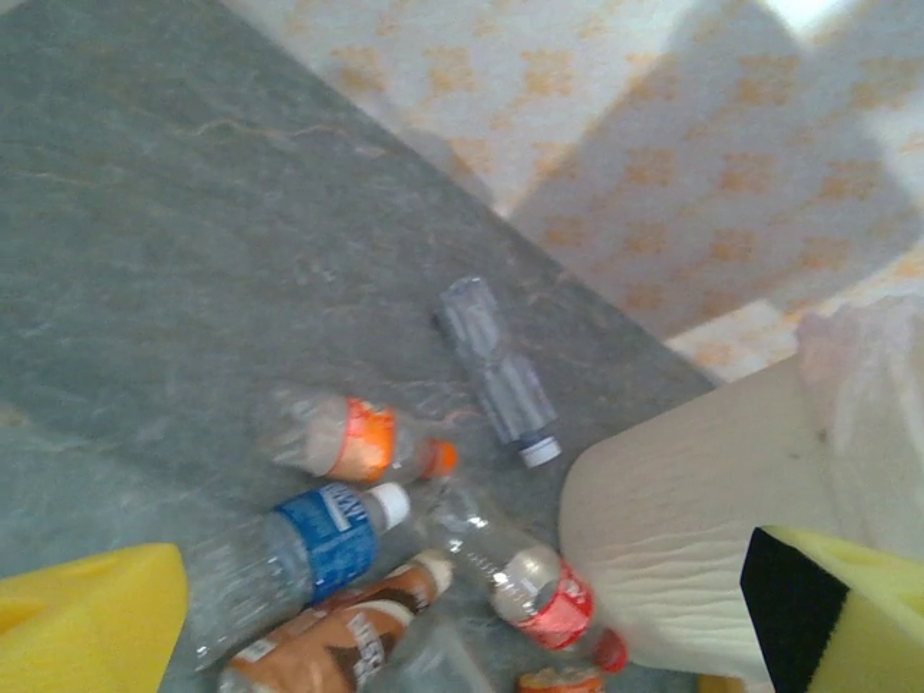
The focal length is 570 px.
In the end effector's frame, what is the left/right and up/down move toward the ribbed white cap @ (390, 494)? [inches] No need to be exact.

You'd move 2 inches to the left and 8 inches down.

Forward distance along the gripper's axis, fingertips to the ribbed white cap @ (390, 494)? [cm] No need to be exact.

Approx. 24 centimetres.

